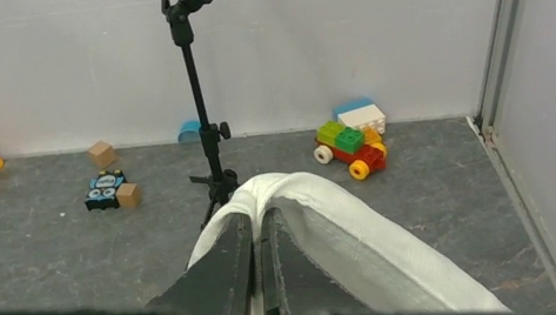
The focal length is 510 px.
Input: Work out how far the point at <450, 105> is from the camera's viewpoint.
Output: 0.841 m
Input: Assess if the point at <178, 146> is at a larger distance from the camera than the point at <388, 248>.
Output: yep
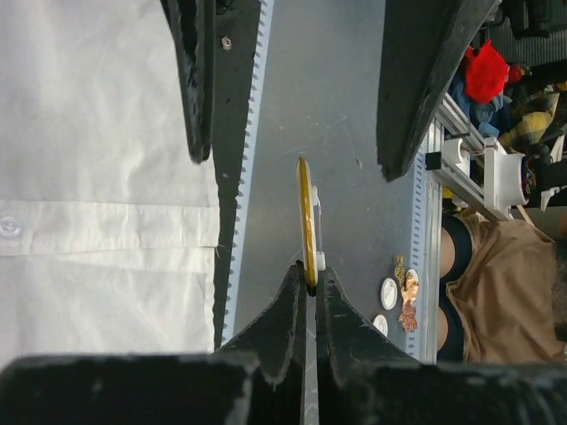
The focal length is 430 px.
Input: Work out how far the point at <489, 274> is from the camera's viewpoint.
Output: 0.908 m
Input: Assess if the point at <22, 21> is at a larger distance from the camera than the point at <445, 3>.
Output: yep
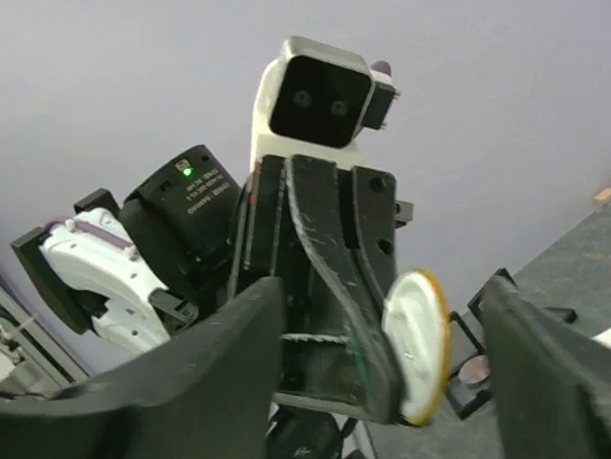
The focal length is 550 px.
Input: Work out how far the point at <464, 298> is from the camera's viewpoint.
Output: 0.852 m
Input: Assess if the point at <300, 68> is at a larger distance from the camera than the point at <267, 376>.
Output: yep
